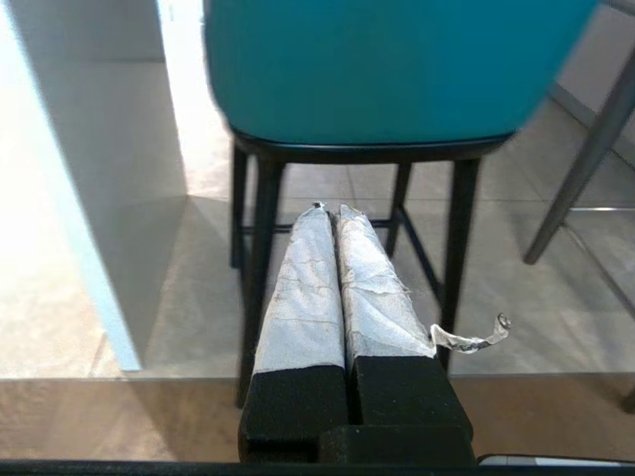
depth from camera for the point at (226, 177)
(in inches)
around 54.3 in
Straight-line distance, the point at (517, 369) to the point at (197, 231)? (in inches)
around 33.4 in
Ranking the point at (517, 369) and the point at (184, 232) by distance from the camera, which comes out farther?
the point at (184, 232)
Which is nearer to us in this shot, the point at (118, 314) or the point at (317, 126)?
the point at (317, 126)
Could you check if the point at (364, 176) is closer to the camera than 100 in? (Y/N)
Y
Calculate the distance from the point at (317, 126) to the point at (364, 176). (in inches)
around 40.5 in
